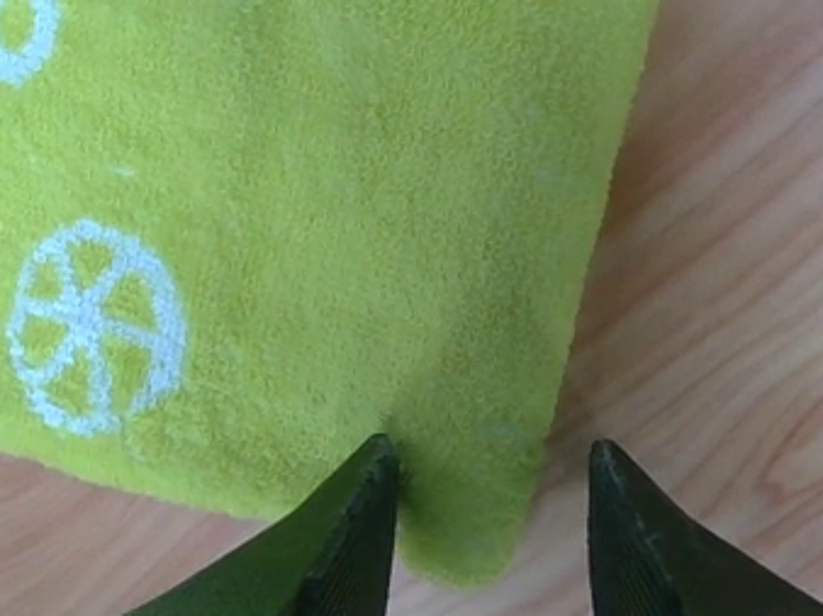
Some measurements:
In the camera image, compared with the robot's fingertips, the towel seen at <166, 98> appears higher.
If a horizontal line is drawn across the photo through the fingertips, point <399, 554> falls below it.
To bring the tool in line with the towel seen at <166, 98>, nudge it left.
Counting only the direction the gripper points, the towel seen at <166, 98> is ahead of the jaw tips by 3.2 centimeters.
